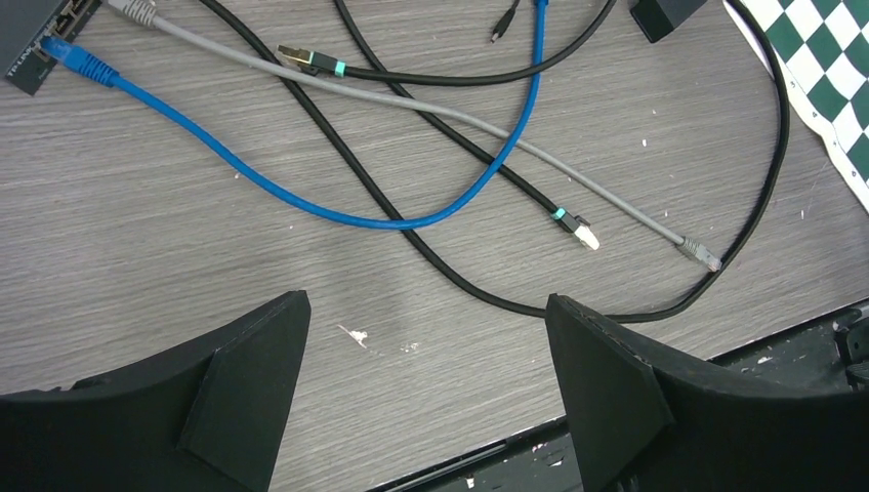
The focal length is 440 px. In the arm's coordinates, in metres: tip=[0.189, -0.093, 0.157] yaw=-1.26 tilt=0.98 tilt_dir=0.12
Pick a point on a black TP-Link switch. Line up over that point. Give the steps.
Black TP-Link switch: pixel (31, 28)
Where the gripper would land: (365, 291)
Error right in the image ~ -0.180 m
Error up in the image ~ 0.137 m
Image right, in the arm's axes = (cos(yaw), sin(yaw)) = (cos(-1.26), sin(-1.26)) = (0.306, -0.952)
Image up, in the arm's axes = (-sin(yaw), cos(yaw)) = (0.952, 0.306)
Move = error right * image right + error up * image up = -0.180 * (0.306, -0.952) + 0.137 * (0.952, 0.306) = (0.075, 0.213) m
Goal = tip + move = (0.189, -0.093) + (0.075, 0.213) = (0.264, 0.120) m
Distance to move = sqrt(0.075**2 + 0.213**2) = 0.226 m
Already lined up (within 0.02 m)? 0.226 >= 0.02, so no
